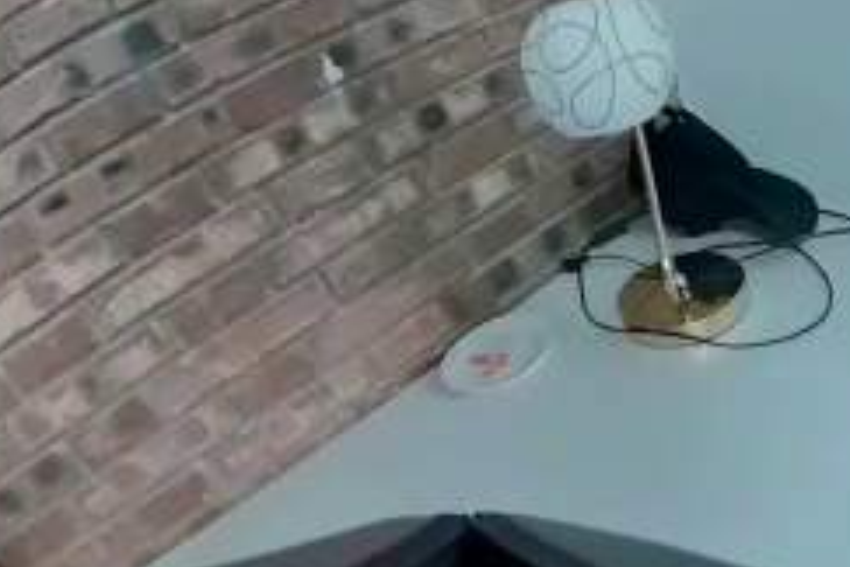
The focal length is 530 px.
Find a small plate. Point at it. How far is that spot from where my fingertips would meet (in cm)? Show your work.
Where the fingertips would meet: pixel (439, 506), depth ≈ 10.7 cm
Small plate: pixel (505, 351), depth ≈ 65.1 cm
Ahead = object depth - fingertip depth = 65.1 - 10.7 = 54.4 cm
Right of the fingertips ≈ 4.8 cm
Down from the fingertips ≈ 6.5 cm
Distance = √(ahead² + right² + down²) = √(54.4² + 4.8² + 6.5²) = 55.0 cm
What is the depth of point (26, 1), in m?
0.420
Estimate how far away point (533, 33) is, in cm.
40.7
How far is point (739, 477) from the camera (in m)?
0.369
